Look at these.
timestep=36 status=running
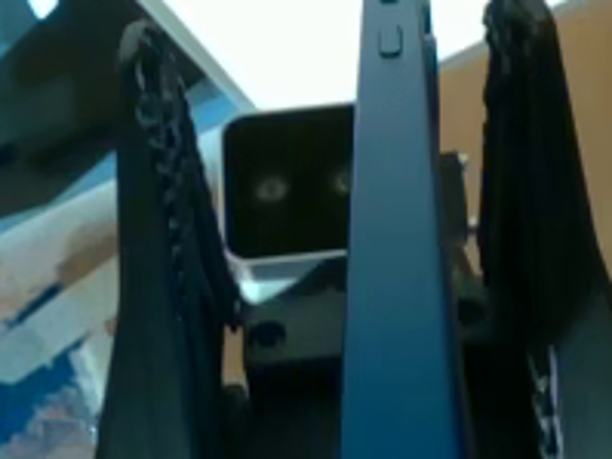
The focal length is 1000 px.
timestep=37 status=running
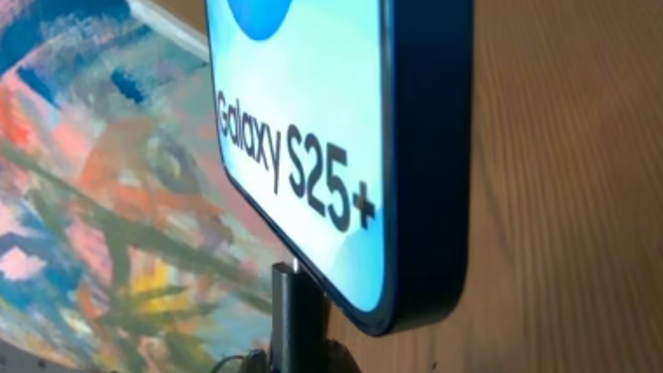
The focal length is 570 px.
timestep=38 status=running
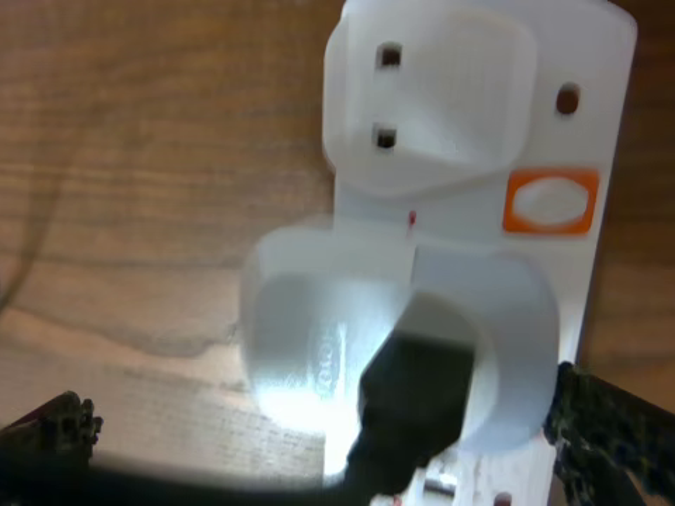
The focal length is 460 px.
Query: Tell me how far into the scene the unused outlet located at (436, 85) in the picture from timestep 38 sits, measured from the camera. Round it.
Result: Relative to the camera, the unused outlet located at (436, 85) in the picture from timestep 38 sits at a depth of 10 cm.
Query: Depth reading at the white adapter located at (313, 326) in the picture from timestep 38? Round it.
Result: Along the camera's viewing axis, the white adapter located at (313, 326) in the picture from timestep 38 is 10 cm out.
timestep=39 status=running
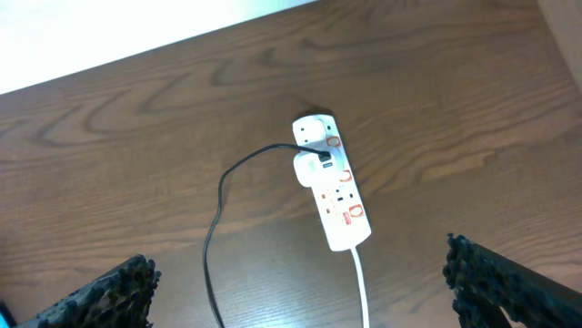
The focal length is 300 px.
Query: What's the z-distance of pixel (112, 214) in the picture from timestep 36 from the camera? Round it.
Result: From where the picture was taken, pixel (112, 214) in the picture from timestep 36 is about 96 cm away.
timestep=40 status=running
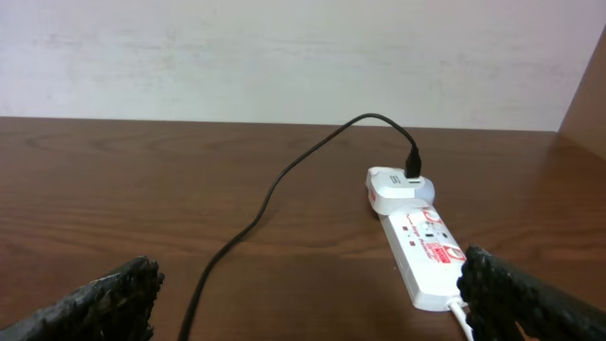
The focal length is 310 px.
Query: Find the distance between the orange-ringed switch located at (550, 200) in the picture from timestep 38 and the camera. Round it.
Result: The distance between the lens and the orange-ringed switch located at (550, 200) in the picture from timestep 38 is 11 cm.
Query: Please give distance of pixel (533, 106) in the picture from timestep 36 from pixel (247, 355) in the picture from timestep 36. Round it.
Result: The Euclidean distance from pixel (533, 106) in the picture from timestep 36 to pixel (247, 355) in the picture from timestep 36 measures 8 cm.
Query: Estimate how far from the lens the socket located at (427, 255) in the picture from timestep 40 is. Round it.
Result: The image puts the socket located at (427, 255) in the picture from timestep 40 at a depth of 30 cm.
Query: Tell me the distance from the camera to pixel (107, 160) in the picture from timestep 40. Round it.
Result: The depth of pixel (107, 160) in the picture from timestep 40 is 48 cm.
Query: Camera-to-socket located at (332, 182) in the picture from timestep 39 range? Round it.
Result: The socket located at (332, 182) in the picture from timestep 39 sits 44 cm from the camera.
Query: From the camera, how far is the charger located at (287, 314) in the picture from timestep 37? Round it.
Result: Measured from the camera, the charger located at (287, 314) in the picture from timestep 37 is 8 cm away.
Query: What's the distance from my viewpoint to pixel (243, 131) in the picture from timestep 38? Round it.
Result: Along the camera's viewing axis, pixel (243, 131) in the picture from timestep 38 is 15 cm out.
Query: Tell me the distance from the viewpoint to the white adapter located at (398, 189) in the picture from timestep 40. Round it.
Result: Relative to the camera, the white adapter located at (398, 189) in the picture from timestep 40 sits at a depth of 34 cm.
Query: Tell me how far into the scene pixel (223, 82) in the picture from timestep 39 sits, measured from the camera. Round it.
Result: From the look of it, pixel (223, 82) in the picture from timestep 39 is 51 cm from the camera.
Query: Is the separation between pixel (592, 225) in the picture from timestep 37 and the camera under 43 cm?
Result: Yes
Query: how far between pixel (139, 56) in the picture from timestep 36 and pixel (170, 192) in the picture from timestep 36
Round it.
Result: Pixel (170, 192) in the picture from timestep 36 lies at a distance from pixel (139, 56) in the picture from timestep 36 of about 2 cm.
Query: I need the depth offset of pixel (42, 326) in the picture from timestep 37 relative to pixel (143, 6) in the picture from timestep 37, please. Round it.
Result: Seen from the camera, pixel (42, 326) in the picture from timestep 37 lies further off than pixel (143, 6) in the picture from timestep 37 by about 65 cm.
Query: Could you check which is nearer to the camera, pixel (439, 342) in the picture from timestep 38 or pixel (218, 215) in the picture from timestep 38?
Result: Of pixel (439, 342) in the picture from timestep 38 and pixel (218, 215) in the picture from timestep 38, the one in front from the camera's view is pixel (439, 342) in the picture from timestep 38.
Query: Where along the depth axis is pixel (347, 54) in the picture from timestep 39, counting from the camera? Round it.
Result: Pixel (347, 54) in the picture from timestep 39 appears at a camera distance of 50 cm.
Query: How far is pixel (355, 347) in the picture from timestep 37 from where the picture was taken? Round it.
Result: The distance from the camera to pixel (355, 347) in the picture from timestep 37 is 46 cm.
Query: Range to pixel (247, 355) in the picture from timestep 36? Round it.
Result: Along the camera's viewing axis, pixel (247, 355) in the picture from timestep 36 is 18 cm out.
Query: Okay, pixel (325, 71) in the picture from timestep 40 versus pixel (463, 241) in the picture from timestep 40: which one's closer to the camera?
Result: In the depth comparison of pixel (325, 71) in the picture from timestep 40 and pixel (463, 241) in the picture from timestep 40, the closer one is pixel (463, 241) in the picture from timestep 40.
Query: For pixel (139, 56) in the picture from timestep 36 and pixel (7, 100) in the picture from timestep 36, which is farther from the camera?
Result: Between pixel (139, 56) in the picture from timestep 36 and pixel (7, 100) in the picture from timestep 36, the one lying at greater depth is pixel (7, 100) in the picture from timestep 36.
